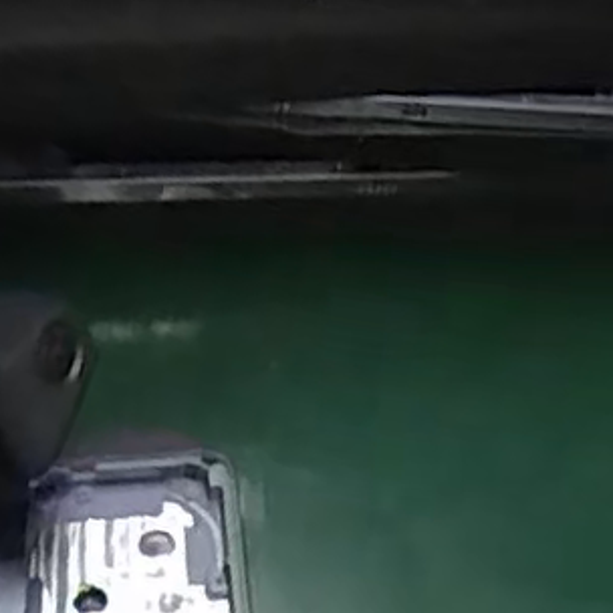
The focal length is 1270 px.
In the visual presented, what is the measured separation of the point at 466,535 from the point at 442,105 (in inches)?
4.35

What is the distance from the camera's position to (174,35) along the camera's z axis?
314mm

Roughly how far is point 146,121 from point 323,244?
2.91 inches

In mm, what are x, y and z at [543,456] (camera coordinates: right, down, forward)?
(62, 39, 338)

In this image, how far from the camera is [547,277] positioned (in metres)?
0.383

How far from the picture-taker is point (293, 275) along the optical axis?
14.81 inches

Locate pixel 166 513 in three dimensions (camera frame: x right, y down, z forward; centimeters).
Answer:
(-2.9, 4.2, 26.9)

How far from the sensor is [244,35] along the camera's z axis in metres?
0.319

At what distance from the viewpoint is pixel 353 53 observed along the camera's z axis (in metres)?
0.330

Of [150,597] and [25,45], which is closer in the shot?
[150,597]

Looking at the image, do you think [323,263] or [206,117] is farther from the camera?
[323,263]

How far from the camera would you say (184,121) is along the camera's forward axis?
32.5cm

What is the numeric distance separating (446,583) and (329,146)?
0.385ft

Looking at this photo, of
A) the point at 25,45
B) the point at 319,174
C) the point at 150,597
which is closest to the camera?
the point at 150,597

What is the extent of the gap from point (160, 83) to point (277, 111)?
3.3 cm

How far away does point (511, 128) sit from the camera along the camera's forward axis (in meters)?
0.344

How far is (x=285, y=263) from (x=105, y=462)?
118mm

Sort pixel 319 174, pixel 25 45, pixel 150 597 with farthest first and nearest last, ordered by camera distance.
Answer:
pixel 319 174, pixel 25 45, pixel 150 597

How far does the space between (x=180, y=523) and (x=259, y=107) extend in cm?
11.3

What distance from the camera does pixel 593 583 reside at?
30.9 cm

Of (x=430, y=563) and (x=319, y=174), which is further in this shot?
(x=319, y=174)

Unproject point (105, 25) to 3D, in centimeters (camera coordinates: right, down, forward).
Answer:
(-5.0, -7.0, 30.9)

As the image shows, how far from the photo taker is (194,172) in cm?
34.2
